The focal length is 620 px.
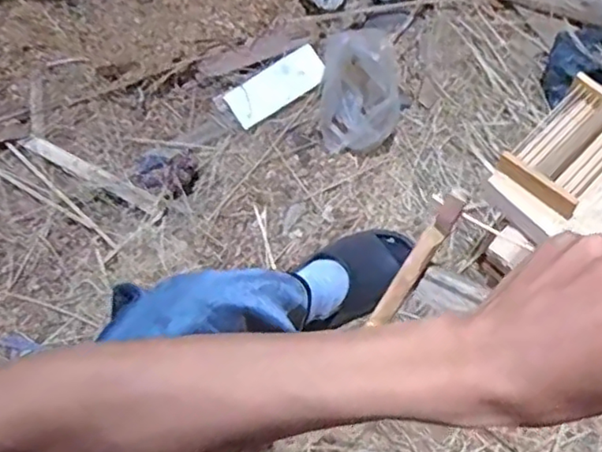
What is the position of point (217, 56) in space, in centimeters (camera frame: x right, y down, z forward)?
(-12.8, -26.0, 96.1)

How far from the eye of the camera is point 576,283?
0.796 ft

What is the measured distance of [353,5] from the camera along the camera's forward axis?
96.8cm

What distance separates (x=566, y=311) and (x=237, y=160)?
0.724 meters

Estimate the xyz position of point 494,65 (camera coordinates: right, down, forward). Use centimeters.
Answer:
(30.2, -25.0, 95.6)

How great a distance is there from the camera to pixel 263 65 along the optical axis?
968 mm

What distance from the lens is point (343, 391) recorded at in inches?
10.67

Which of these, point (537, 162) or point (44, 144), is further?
point (44, 144)

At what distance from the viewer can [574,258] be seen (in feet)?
0.819

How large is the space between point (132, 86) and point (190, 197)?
7.82 inches

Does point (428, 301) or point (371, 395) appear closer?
point (371, 395)

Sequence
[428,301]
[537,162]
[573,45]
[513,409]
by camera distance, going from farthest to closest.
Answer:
[573,45], [537,162], [428,301], [513,409]

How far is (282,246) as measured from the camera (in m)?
0.874

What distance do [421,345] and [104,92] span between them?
805 millimetres

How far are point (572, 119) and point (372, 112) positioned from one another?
0.909 feet

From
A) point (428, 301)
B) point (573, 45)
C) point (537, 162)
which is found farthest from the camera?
point (573, 45)

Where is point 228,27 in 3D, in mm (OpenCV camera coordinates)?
(-113, -312, 983)

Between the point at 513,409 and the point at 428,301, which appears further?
the point at 428,301

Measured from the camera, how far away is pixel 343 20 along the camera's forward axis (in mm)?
967

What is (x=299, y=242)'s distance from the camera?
2.870 ft

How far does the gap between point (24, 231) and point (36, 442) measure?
2.200ft

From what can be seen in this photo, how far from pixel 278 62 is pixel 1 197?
453 millimetres

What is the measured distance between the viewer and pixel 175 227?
866 mm
